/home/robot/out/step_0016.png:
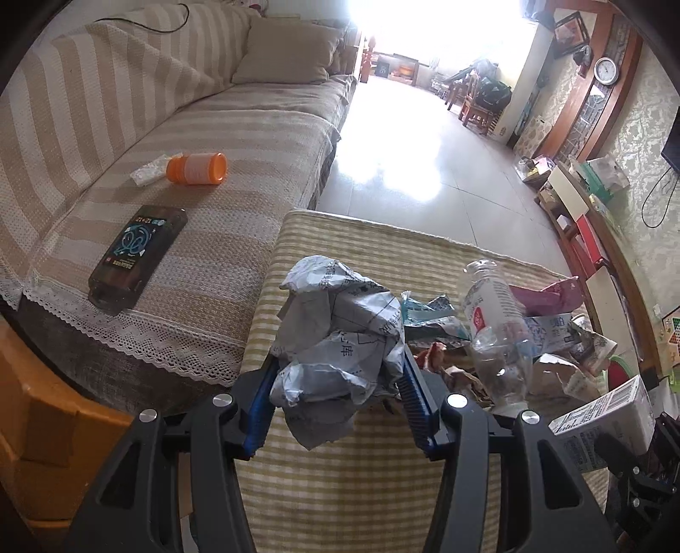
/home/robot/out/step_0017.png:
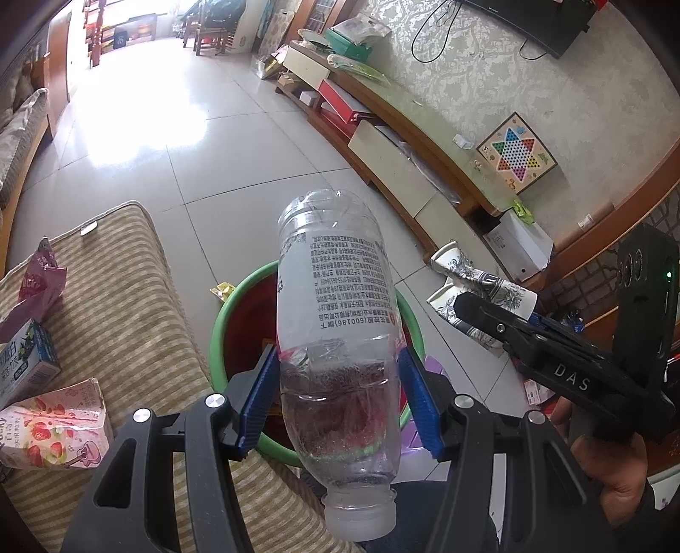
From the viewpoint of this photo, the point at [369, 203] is 43.2 in away.
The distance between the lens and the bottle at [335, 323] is 3.7 in.
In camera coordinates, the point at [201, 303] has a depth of 25.3 in.
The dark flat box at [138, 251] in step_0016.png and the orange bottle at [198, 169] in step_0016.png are 7.2 in apart.
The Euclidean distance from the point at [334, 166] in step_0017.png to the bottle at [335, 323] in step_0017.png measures 47.2 in.
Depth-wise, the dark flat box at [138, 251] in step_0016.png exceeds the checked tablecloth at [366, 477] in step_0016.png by 4.4 in.
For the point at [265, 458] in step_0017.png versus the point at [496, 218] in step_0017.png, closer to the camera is the point at [265, 458] in step_0017.png.
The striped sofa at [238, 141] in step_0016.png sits 20.5 in from the camera.
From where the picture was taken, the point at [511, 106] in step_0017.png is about 30.4 in away.
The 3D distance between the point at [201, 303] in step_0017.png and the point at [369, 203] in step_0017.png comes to 31.1 in.
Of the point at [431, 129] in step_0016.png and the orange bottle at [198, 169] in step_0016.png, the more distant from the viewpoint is the point at [431, 129] in step_0016.png.
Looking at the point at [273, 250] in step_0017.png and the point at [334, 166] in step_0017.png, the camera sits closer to the point at [273, 250] in step_0017.png.
